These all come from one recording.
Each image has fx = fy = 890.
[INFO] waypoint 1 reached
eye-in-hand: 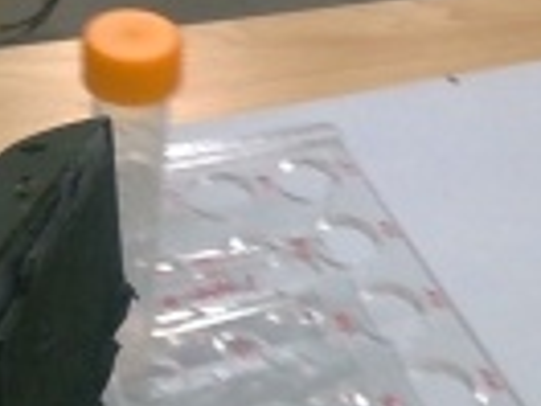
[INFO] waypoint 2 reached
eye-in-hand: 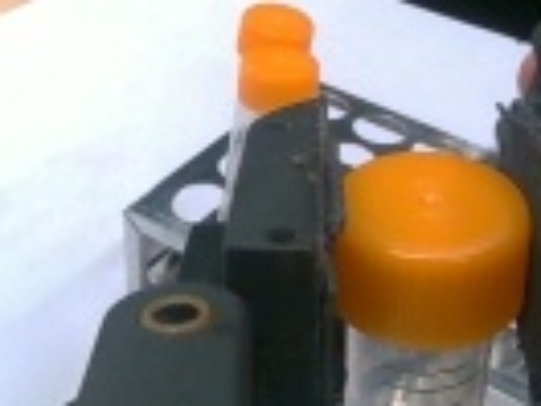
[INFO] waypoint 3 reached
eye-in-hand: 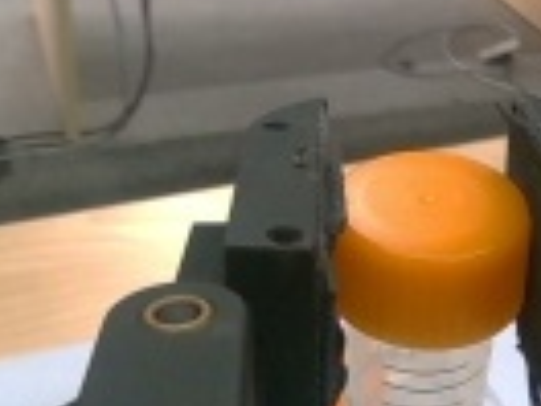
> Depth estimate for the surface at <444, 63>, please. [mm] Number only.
1953
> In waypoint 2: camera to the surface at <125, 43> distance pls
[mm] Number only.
491
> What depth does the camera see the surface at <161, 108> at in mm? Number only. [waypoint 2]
441
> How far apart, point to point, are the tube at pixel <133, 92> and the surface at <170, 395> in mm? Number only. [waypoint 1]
62
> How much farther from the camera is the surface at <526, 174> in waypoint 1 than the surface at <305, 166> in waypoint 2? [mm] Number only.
265
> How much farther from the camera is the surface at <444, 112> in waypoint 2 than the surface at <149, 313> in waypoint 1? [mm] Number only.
257
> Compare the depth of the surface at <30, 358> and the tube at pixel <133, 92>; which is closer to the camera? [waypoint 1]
surface at <30, 358>
